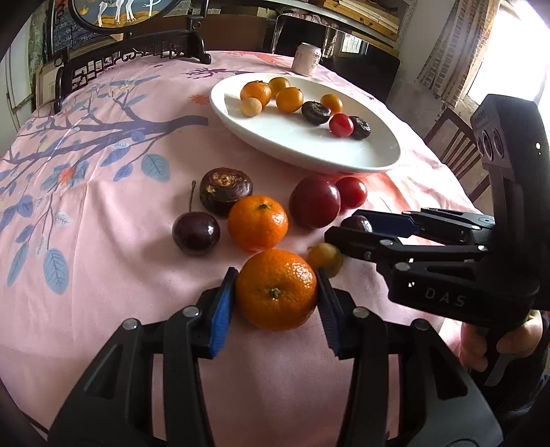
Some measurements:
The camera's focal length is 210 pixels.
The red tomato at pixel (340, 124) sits 0.237 m from the camera.
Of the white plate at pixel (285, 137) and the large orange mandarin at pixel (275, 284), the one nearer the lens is the large orange mandarin.
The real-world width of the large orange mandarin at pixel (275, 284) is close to 0.041 m.
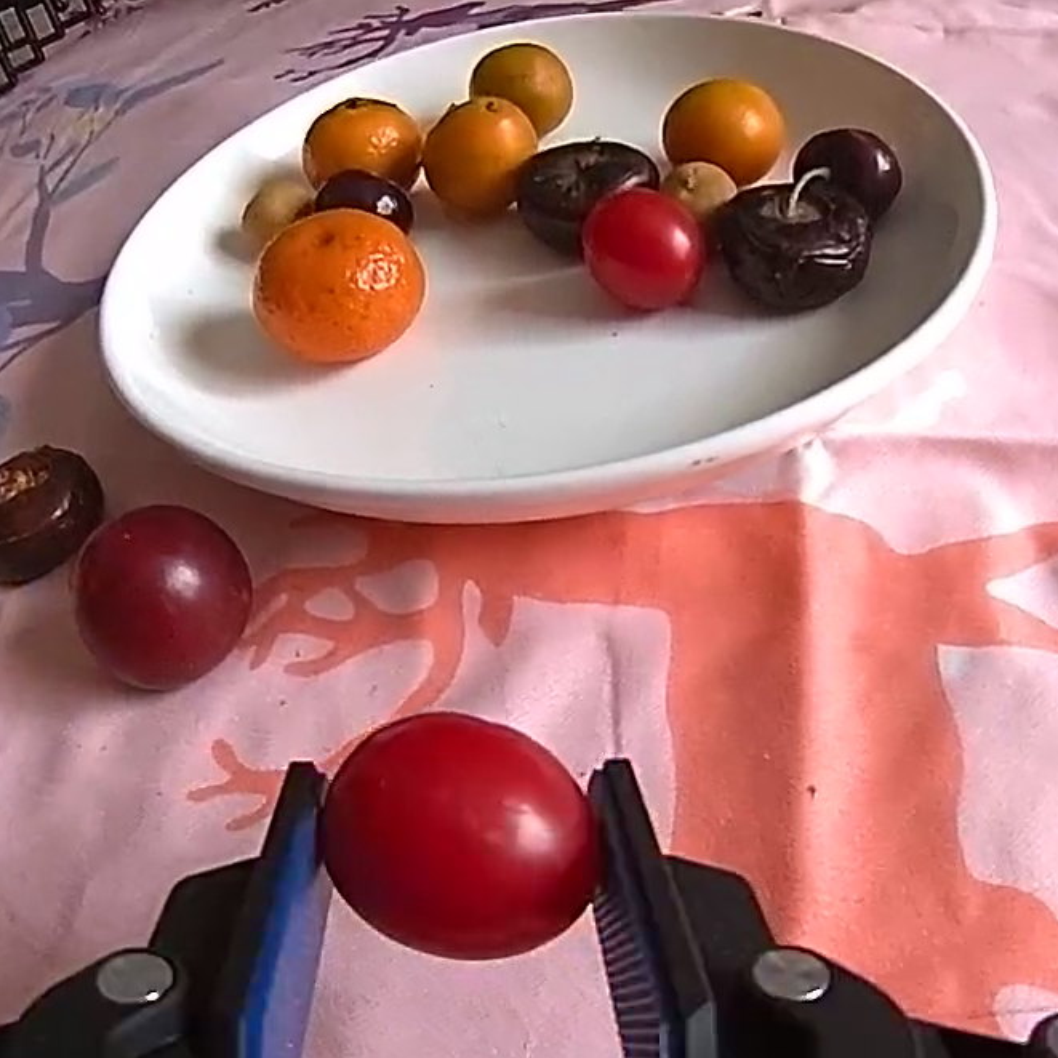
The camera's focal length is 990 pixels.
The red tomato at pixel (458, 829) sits 0.102 m from the camera.
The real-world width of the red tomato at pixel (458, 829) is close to 0.031 m.
